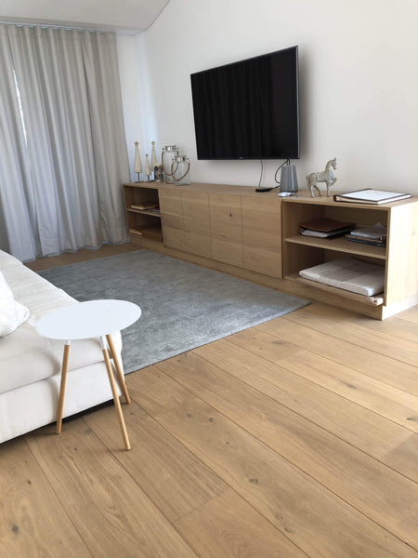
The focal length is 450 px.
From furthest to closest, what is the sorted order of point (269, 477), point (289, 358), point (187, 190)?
point (187, 190) → point (289, 358) → point (269, 477)

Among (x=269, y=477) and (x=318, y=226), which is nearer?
(x=269, y=477)

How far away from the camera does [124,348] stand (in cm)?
235

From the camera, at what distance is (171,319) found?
8.82ft

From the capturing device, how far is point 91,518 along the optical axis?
4.29ft

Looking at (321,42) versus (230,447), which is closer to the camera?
(230,447)

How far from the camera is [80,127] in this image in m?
4.44

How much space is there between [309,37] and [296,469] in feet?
8.78

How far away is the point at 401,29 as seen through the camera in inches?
97.0

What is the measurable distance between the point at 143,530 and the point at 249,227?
2.24m

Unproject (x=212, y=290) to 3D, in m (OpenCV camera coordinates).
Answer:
(0.02, 0.08, 3.15)

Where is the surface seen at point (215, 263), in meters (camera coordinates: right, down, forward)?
(0.05, -0.12, 3.65)

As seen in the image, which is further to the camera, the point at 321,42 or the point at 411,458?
the point at 321,42

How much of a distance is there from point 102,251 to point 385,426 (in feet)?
11.4

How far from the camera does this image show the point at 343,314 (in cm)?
261

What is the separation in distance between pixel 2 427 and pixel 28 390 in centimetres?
15

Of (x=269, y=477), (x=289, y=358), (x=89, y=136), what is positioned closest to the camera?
(x=269, y=477)

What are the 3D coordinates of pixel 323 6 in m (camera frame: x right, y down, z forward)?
(0.72, -1.70, 2.84)

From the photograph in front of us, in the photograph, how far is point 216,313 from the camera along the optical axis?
2734mm

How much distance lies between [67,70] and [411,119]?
319 cm

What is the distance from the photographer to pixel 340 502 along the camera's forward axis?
1290 millimetres

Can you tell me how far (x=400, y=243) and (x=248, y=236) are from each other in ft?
3.63

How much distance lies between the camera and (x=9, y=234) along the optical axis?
421 centimetres
